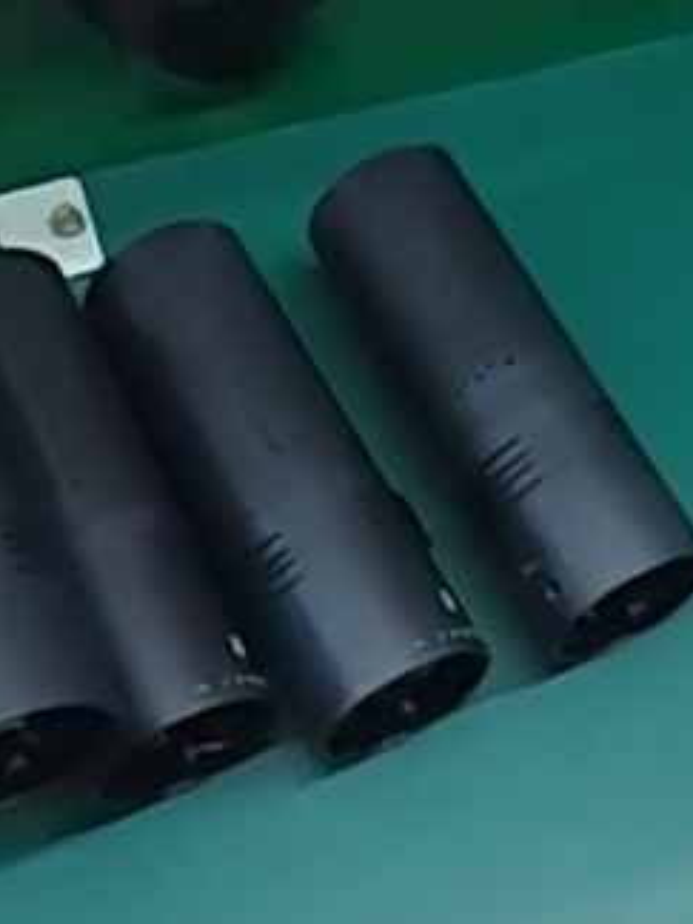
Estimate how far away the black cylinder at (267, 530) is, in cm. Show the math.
Edges: (157, 229), (414, 732)
True size ≈ 16.9 cm
Size in pixels = √((414 − 157)² + (732 − 229)²) = 565 px
Focal length ≈ 1660 px
Depth = focal length × true size ÷ size in pixels = 1660 × 16.9 ÷ 565 = 49.7 cm
